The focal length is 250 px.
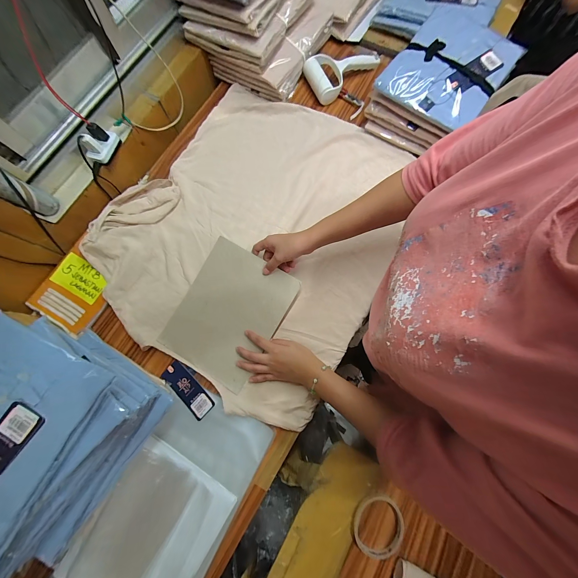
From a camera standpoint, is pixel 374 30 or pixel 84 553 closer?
pixel 84 553

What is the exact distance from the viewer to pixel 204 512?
42.6 centimetres

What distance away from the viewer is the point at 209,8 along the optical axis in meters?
0.524

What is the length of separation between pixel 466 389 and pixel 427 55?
669mm

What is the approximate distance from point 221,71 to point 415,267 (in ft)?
2.329

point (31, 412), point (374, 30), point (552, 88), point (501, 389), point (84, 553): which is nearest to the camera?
point (501, 389)

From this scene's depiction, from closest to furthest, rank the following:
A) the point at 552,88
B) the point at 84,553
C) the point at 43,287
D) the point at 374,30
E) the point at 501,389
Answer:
1. the point at 501,389
2. the point at 552,88
3. the point at 84,553
4. the point at 43,287
5. the point at 374,30

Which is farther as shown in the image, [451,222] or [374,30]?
[374,30]

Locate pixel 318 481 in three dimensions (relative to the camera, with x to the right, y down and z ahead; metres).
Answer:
(0.053, 0.344, 0.442)

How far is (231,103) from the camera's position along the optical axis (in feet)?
2.078

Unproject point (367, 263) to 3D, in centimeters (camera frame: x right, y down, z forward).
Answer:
(17.0, -5.6, 53.6)

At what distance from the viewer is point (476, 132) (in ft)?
0.985

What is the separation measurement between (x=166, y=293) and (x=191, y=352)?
0.460 ft

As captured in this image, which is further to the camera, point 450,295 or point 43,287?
point 43,287

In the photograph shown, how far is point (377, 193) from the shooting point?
0.399 m

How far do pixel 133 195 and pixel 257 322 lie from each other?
1.339 feet

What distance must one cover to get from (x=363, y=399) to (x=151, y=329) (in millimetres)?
428

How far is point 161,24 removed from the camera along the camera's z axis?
55.6 centimetres

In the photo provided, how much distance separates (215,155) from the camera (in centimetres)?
60.0

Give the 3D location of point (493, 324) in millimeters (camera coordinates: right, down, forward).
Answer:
(147, 26, 179)

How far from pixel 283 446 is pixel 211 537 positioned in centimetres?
18.4

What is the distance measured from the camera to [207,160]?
0.597 m

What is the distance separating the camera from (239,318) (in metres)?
0.506
